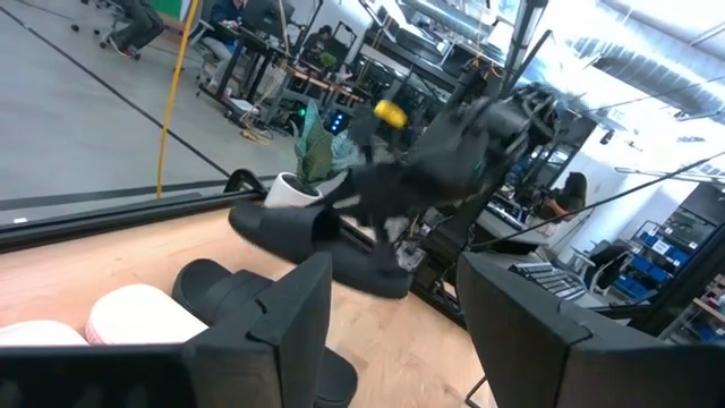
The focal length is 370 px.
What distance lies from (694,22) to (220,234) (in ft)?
15.044

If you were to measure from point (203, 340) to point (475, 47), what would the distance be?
5.154m

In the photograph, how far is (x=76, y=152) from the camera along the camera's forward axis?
2000 millimetres

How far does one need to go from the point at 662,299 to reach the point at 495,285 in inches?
29.40

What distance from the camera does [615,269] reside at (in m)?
4.292

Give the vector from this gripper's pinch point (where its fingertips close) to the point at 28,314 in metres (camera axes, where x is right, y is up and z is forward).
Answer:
(-0.294, -0.071, 0.196)

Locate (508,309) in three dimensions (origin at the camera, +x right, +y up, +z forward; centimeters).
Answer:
(3.0, -2.2, 7.7)

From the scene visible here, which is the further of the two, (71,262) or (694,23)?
(694,23)

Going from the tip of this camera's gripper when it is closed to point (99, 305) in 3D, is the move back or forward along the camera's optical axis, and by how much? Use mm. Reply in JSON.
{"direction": "forward", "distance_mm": 207}

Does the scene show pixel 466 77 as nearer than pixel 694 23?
Yes

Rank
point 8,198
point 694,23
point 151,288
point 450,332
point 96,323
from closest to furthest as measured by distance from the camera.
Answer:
point 96,323
point 151,288
point 450,332
point 8,198
point 694,23

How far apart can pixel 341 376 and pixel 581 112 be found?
515.8cm

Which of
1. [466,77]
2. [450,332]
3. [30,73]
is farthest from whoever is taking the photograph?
[30,73]

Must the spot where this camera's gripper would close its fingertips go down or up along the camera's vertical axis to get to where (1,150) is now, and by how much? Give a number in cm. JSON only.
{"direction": "up", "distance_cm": 28.7}

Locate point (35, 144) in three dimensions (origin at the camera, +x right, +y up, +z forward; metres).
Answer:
(-1.700, 0.325, 1.865)

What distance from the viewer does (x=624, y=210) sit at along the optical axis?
14.558 feet

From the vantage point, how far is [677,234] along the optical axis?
13.840 ft

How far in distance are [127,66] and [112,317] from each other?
418.2 centimetres

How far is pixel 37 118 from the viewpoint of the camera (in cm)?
206.8

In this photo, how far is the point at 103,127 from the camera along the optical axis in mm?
2398

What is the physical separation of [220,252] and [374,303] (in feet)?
0.885

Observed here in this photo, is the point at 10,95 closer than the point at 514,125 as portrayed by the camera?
No

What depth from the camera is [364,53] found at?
464.2 centimetres

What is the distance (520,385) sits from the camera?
73 mm

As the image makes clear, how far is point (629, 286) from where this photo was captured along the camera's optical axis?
4.322 meters

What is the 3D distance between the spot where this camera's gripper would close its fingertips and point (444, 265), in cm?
67.0

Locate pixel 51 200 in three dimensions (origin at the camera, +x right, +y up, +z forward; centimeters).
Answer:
(-137.9, 3.3, 158.9)
